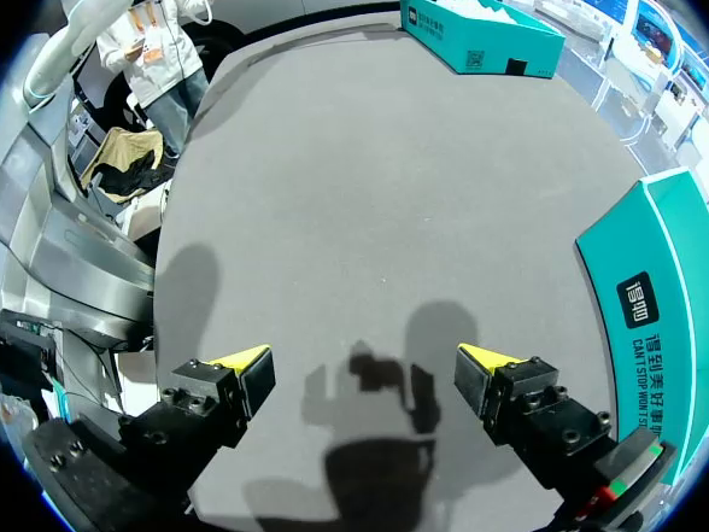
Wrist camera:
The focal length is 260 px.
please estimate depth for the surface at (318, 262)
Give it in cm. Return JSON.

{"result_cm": 28.9}

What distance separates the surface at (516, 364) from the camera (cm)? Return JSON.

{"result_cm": 7.3}

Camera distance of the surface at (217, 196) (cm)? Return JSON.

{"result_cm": 35.6}

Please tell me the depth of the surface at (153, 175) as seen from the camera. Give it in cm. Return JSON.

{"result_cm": 113.0}

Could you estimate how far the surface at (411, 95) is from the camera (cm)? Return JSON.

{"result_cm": 37.2}

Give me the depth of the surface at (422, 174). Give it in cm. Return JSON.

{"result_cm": 30.9}

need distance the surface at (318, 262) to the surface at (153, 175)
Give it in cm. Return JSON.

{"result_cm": 155.2}

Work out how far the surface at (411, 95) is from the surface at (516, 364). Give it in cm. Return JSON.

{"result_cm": 45.1}

